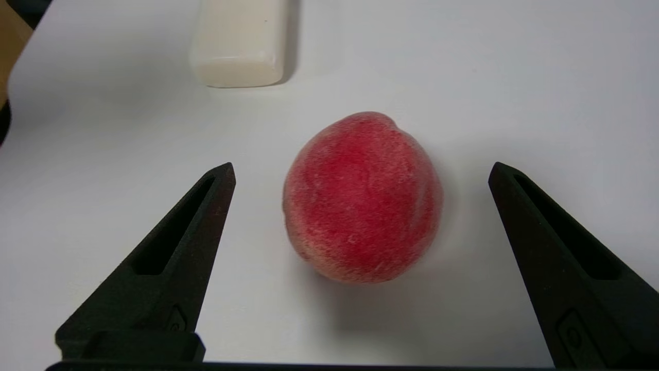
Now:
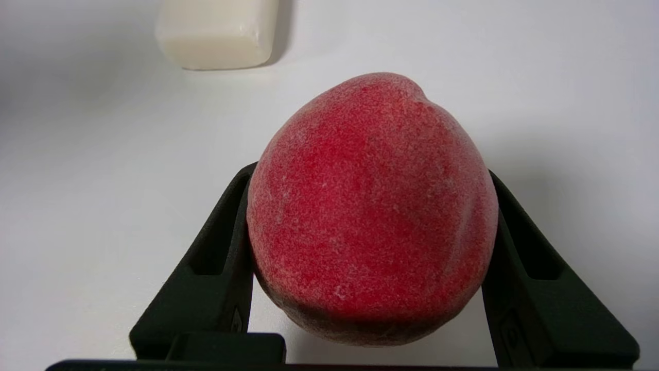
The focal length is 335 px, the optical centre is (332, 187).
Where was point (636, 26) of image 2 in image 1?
[572, 55]
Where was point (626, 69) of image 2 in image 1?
[565, 89]
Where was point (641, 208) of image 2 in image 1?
[574, 195]
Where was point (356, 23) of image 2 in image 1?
[352, 49]
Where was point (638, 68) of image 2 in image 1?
[574, 87]
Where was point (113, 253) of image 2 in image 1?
hidden
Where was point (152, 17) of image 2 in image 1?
[177, 41]
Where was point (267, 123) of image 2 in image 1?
[282, 132]
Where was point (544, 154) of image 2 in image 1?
[503, 154]
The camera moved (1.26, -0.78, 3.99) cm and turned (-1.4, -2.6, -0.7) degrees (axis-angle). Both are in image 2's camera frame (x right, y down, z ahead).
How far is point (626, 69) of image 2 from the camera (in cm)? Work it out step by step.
In image 1: (565, 89)
Lens distortion: small
With the camera's turn undone = (565, 89) rotated by (1.4, 2.6, 0.7) degrees = (592, 80)
Parallax in x = 592 − 626 = -34 px
Pixels from centre = 592 − 332 = 260 px
Depth = (focal length × move right − pixels from centre × move ahead) ÷ parallax = (335 × 1.26 − 260 × 3.99) ÷ (-34) = (422.1 − 1037.4) ÷ (-34) = -615.3 ÷ (-34) = 18.1 cm
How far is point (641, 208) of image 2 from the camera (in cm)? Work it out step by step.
In image 1: (574, 195)
Lens distortion: small
With the camera's turn undone = (574, 195) rotated by (1.4, 2.6, 0.7) degrees = (598, 190)
Parallax in x = 598 − 641 = -43 px
Pixels from centre = 598 − 332 = 266 px
Depth = (focal length × move right − pixels from centre × move ahead) ÷ parallax = (335 × 1.26 − 266 × 3.99) ÷ (-43) = (422.1 − 1061.34) ÷ (-43) = -639.24 ÷ (-43) = 14.9 cm
